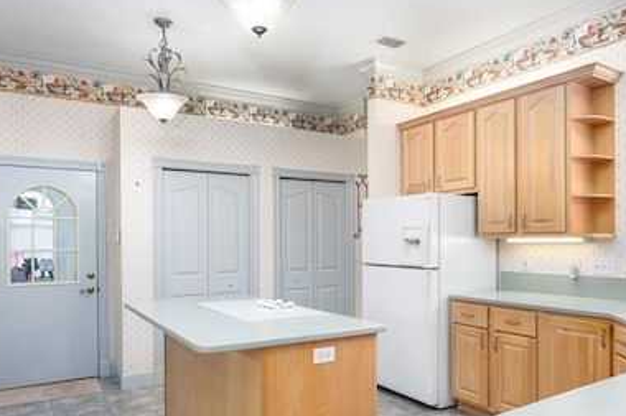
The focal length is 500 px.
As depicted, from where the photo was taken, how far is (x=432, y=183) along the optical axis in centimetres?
417

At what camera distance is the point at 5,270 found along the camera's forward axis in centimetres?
429

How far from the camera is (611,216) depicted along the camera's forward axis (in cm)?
333

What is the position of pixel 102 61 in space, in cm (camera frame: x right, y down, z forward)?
(-184, -127, 458)

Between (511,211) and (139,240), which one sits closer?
(511,211)

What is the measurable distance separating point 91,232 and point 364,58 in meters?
2.92

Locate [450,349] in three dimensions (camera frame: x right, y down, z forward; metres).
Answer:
(1.03, 1.06, 3.66)

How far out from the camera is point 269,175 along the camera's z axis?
527cm

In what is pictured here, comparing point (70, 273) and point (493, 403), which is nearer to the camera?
point (493, 403)

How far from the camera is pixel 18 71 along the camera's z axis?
177 inches

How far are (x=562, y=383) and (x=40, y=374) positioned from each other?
418 cm

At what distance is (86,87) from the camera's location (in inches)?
188

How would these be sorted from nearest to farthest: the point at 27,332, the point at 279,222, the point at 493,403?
1. the point at 493,403
2. the point at 27,332
3. the point at 279,222

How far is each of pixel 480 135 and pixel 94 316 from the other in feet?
12.1

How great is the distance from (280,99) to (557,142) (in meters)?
3.17

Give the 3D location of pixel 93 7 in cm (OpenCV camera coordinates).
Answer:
(-149, -135, 358)

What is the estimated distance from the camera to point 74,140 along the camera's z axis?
15.2 feet

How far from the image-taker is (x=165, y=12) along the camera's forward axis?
3660 mm

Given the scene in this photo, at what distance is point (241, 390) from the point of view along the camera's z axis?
220 cm

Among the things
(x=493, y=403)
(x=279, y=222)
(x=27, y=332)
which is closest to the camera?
(x=493, y=403)

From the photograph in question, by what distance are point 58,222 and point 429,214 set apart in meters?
3.24

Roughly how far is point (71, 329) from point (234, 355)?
2.91m
